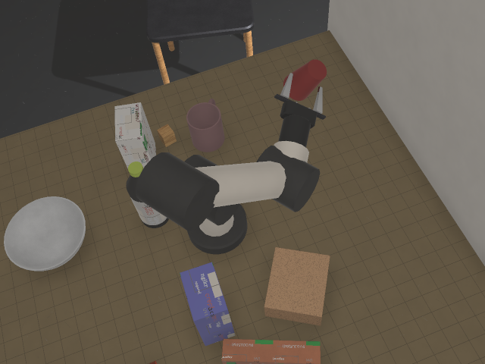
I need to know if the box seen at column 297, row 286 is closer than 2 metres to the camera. yes
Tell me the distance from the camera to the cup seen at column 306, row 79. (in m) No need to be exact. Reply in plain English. I'd say 1.3 metres.
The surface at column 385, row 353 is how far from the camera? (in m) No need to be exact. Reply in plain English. It's about 1.1 metres away.
